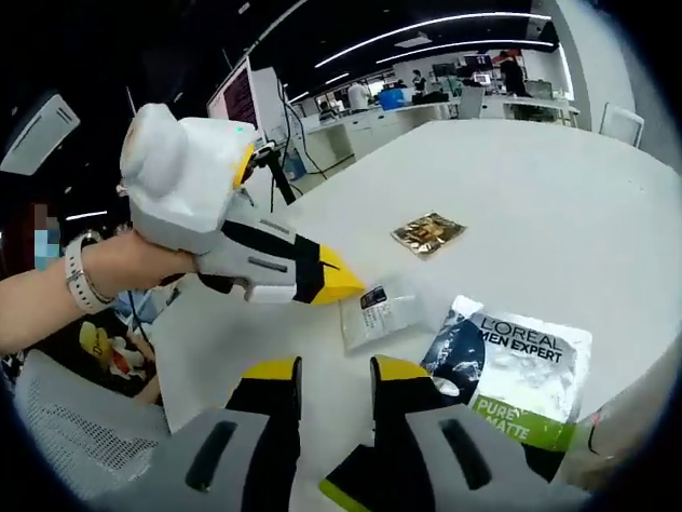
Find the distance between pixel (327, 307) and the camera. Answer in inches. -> 7.8 inches.
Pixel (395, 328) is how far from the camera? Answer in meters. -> 0.156 meters.
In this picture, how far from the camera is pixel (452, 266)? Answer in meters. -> 0.182 meters.
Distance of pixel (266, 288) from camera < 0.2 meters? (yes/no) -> Yes.
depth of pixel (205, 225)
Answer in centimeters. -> 10.0 centimeters.
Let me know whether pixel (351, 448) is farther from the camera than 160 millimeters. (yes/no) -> No.
